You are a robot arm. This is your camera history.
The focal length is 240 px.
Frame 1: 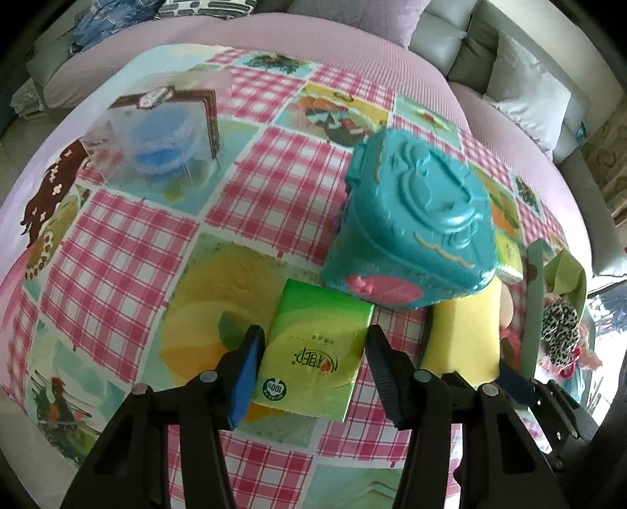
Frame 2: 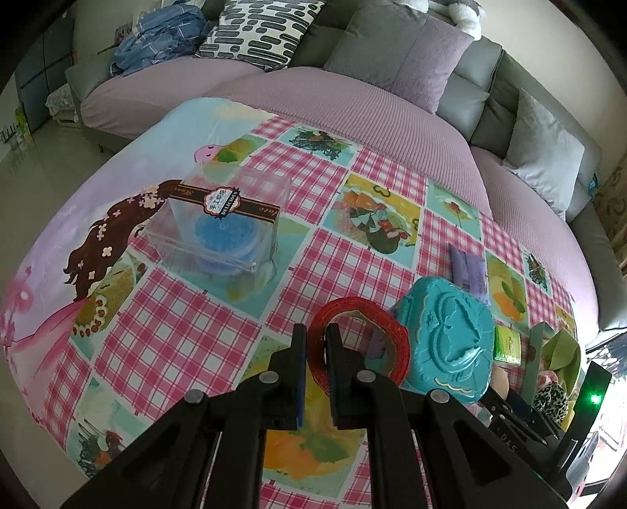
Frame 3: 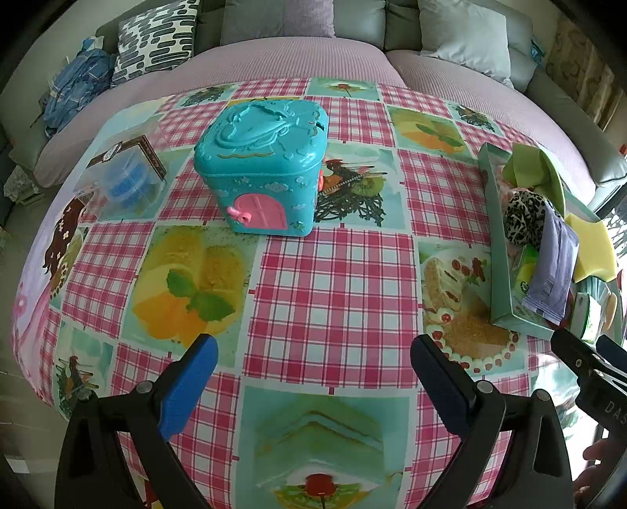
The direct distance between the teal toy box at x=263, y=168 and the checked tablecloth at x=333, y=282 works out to 9.7 cm.
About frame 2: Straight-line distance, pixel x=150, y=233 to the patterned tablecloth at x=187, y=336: 9.0 cm.
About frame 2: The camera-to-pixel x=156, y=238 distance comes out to 15.1 cm.
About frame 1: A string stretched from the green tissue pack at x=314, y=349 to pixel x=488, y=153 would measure 43.8 cm.
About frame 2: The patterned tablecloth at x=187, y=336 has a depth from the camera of 17.9 cm.
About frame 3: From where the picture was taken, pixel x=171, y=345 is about 15.8 cm away.
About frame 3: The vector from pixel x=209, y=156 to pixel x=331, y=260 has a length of 11.6 cm.
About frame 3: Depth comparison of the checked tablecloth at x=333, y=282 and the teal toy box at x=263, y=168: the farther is the checked tablecloth.
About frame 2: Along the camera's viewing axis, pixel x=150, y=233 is 15.0 cm out.
